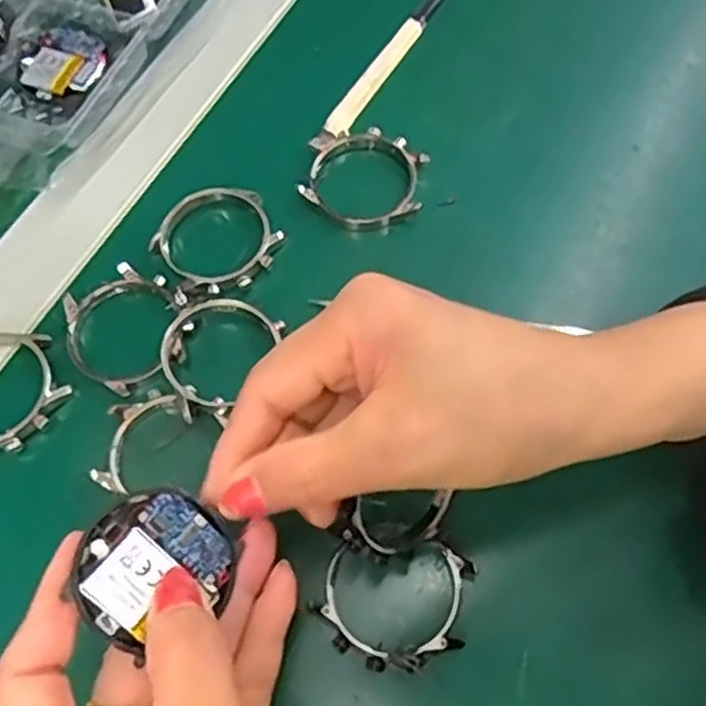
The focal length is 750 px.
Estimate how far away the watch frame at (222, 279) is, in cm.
31.6
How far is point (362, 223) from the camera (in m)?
0.32
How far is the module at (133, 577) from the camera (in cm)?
21.0
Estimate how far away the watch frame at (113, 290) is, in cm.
30.3
